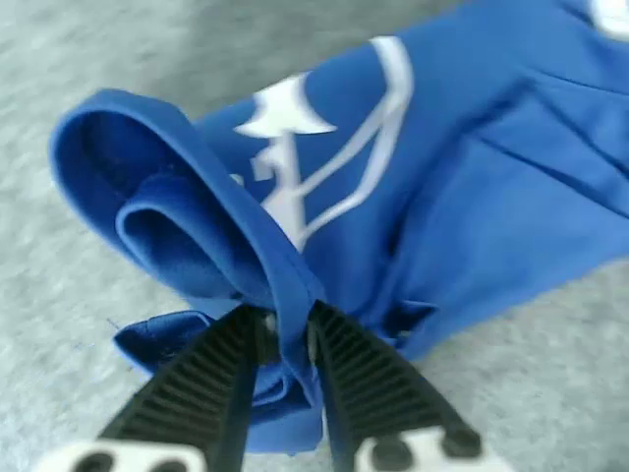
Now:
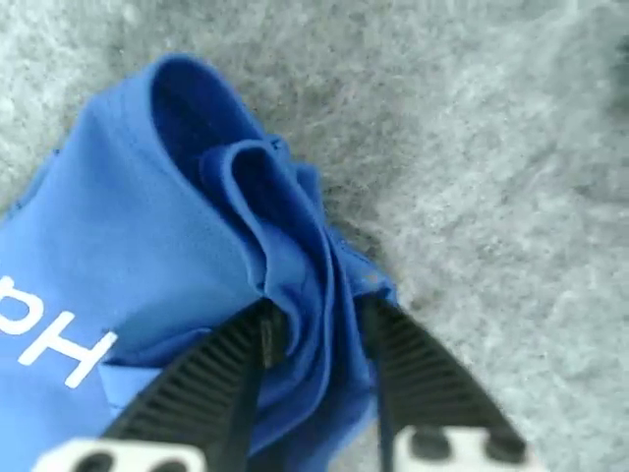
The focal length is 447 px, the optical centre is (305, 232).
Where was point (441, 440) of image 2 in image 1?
on the gripper
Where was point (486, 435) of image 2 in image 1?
on the gripper
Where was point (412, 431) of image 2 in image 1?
on the gripper
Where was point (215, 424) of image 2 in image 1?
on the gripper
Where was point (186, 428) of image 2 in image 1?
on the gripper
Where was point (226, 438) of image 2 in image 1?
on the gripper
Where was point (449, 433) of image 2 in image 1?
on the gripper
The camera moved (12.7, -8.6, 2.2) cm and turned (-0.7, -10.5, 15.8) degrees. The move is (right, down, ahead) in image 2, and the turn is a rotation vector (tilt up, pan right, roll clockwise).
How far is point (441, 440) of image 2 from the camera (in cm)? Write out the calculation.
Match in image 1: it moves with the camera, so can't triangulate
Depth ≈ 7.8 cm
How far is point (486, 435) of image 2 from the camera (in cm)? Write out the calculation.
Match in image 1: it moves with the camera, so can't triangulate
Depth ≈ 7.9 cm
